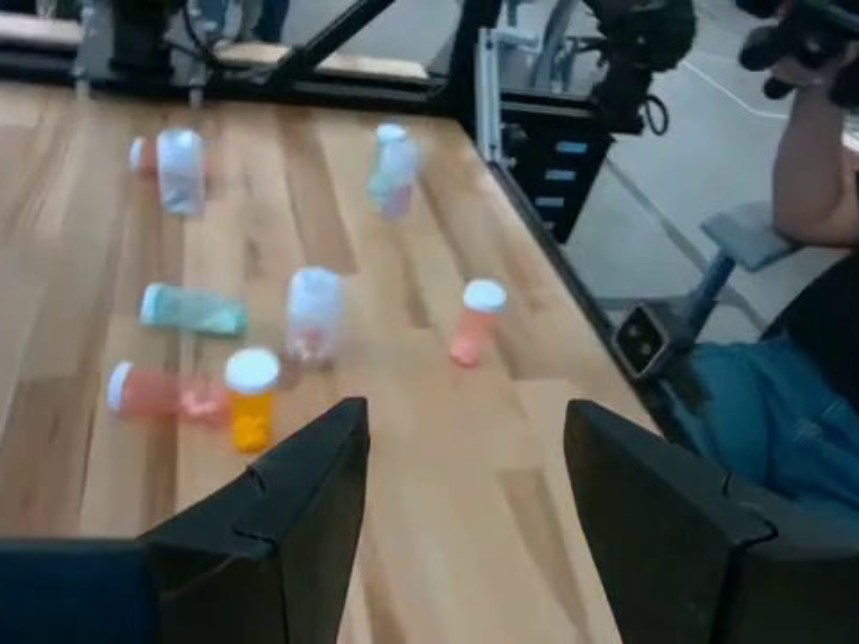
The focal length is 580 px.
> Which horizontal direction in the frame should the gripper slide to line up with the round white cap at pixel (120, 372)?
left
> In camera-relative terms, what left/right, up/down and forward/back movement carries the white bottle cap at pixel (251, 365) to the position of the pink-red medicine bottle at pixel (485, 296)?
right by 127 millimeters; up by 39 millimeters; forward by 81 millimeters
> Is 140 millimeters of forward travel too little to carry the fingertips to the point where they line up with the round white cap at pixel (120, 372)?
yes
